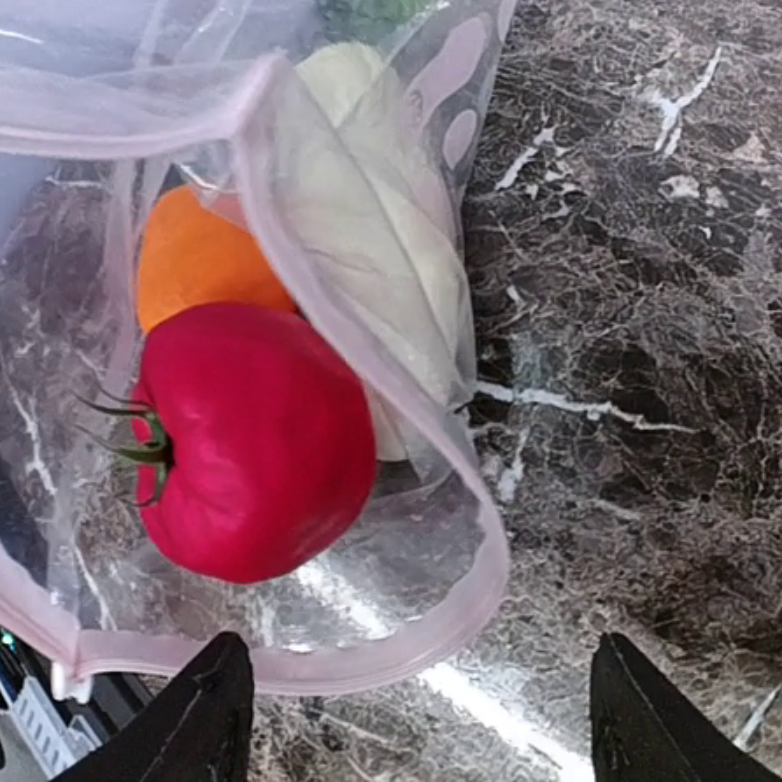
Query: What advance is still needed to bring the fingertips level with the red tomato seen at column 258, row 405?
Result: around 6.2 centimeters
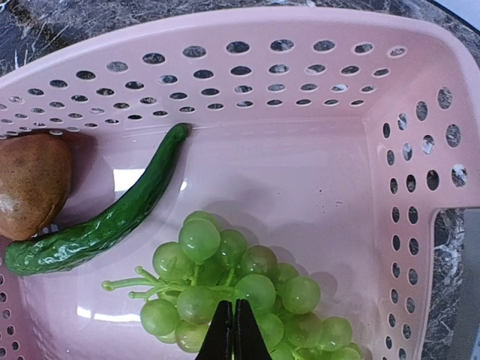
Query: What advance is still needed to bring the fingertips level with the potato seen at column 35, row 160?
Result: around 4.1 centimeters
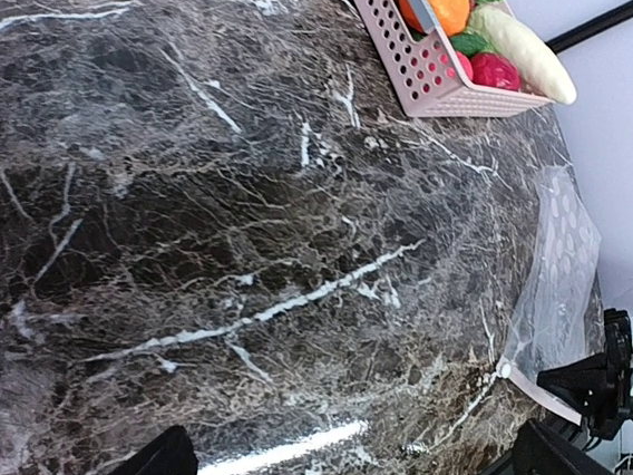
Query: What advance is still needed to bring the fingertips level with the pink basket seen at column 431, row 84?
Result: around 29.6 centimeters
